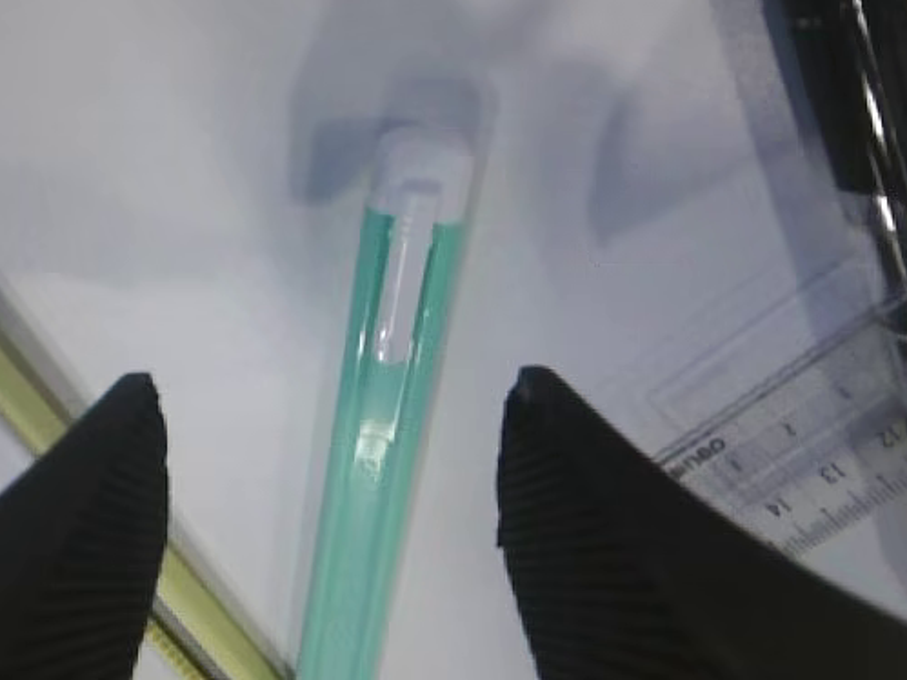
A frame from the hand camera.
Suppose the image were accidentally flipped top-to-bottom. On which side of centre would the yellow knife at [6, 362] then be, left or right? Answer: left
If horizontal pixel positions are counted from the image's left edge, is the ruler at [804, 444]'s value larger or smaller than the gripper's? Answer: larger
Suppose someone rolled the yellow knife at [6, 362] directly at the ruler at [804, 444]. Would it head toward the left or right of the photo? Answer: right
